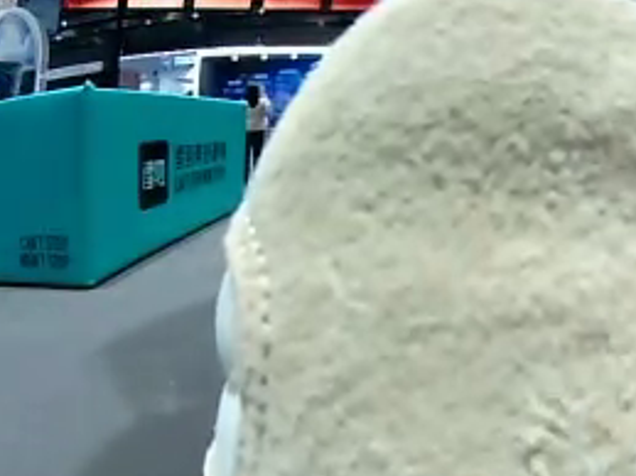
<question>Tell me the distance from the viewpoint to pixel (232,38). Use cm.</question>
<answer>From the viewpoint of this photo, pixel (232,38) is 574.3 centimeters away.</answer>
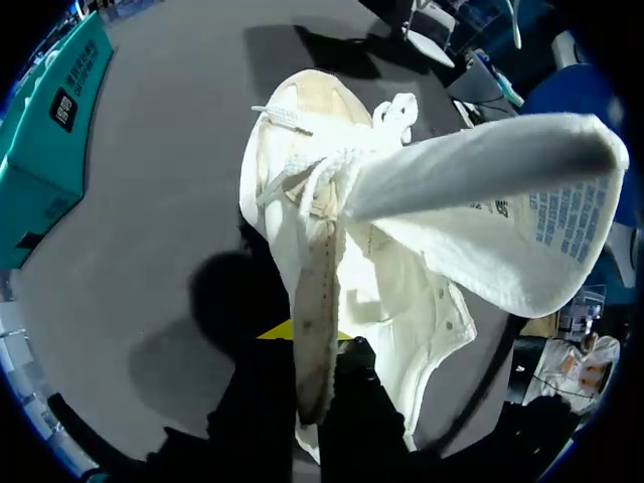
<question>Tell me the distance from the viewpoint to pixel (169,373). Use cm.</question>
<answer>From the viewpoint of this photo, pixel (169,373) is 14.8 centimeters away.</answer>
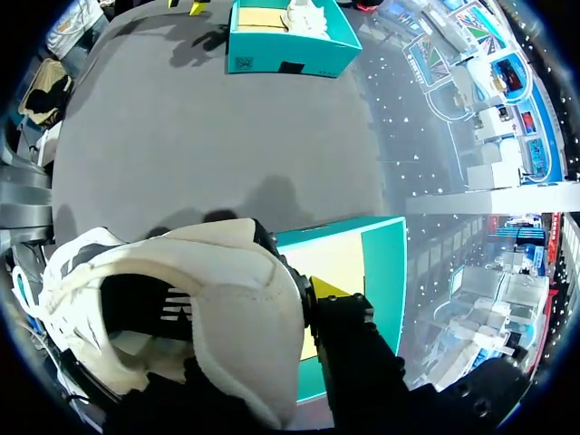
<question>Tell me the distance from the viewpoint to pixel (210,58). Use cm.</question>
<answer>From the viewpoint of this photo, pixel (210,58) is 35.2 centimeters away.</answer>
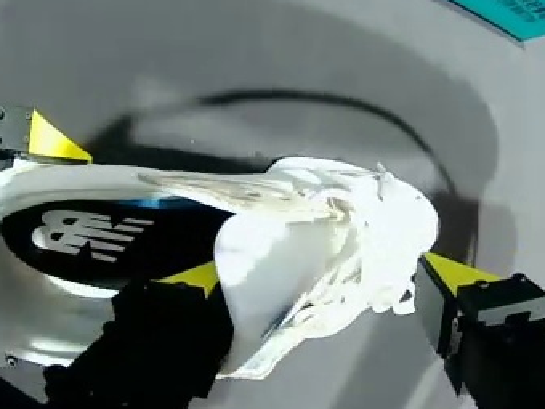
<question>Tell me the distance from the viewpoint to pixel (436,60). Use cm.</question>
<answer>From the viewpoint of this photo, pixel (436,60) is 29.9 centimeters away.</answer>
